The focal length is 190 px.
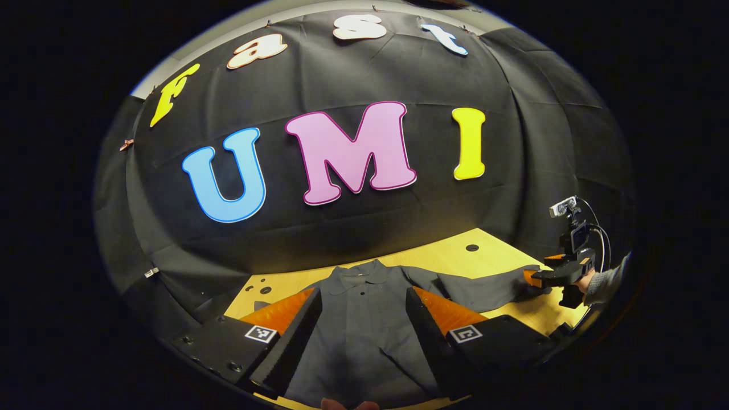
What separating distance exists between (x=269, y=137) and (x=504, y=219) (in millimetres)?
1020

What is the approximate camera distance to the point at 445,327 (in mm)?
74

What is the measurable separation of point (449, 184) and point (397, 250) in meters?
0.348

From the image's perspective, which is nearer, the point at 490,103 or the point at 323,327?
the point at 323,327

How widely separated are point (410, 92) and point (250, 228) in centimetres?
74.2

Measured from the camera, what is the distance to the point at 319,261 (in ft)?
2.230

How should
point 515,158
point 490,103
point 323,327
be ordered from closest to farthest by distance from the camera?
point 323,327, point 490,103, point 515,158

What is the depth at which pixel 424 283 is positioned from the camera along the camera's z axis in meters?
0.491

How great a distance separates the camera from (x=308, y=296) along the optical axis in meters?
0.126

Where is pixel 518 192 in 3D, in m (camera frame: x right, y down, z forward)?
(0.717, -0.084, 0.613)

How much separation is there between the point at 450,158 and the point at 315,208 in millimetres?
490

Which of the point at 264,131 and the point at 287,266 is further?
the point at 287,266

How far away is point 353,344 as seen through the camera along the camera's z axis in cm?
29.4

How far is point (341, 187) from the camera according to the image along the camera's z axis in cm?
54.1

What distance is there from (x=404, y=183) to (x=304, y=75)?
516 millimetres

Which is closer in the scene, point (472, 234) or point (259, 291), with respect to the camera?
point (259, 291)

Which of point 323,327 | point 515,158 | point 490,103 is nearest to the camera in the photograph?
point 323,327

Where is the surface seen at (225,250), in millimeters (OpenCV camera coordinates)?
(-569, 194, 573)

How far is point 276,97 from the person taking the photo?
1.340 ft

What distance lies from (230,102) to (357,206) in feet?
1.979

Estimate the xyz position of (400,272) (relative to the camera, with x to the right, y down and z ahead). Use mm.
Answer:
(129, 252, 590)

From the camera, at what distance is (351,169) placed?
0.521m

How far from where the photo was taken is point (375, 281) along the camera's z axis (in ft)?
1.876
